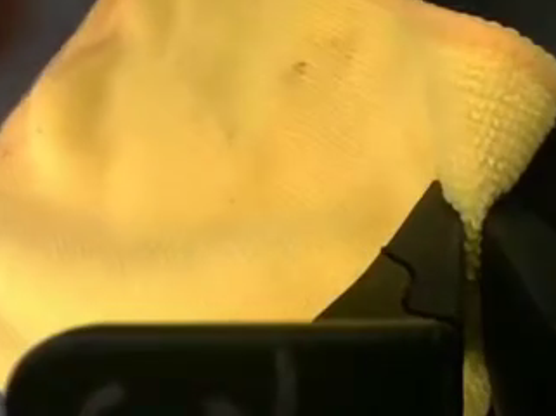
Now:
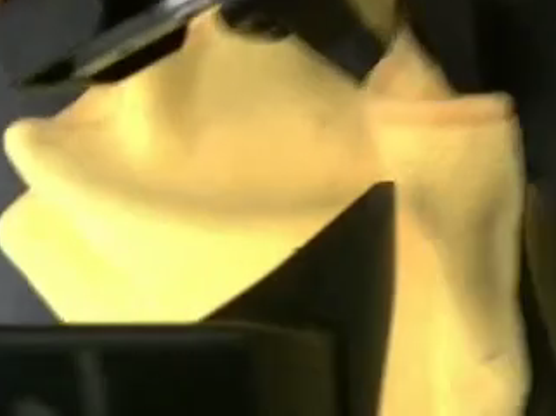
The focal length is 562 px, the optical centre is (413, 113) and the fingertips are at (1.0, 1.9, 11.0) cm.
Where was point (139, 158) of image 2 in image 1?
[47, 195]
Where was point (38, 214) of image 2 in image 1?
out of view
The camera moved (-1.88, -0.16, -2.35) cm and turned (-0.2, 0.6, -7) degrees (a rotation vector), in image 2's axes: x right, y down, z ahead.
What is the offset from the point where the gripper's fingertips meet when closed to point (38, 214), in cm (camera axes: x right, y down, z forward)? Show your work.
Match in image 1: out of view, so can't triangulate
Estimated depth ≈ 21.1 cm
Right of the camera = (x − centre x) × depth / focal length = (38 − 413) × 21.1 / 562 = -14.1 cm
Down from the camera = (y − centre y) × depth / focal length = (214 − 113) × 21.1 / 562 = 3.8 cm
From the fingertips = (right, down, depth) − fingertips = (-14.1, 3.8, 21.1) − (1.0, 1.9, 11.0) = (-15.1, 1.9, 10.1) cm
Between the fingers? no
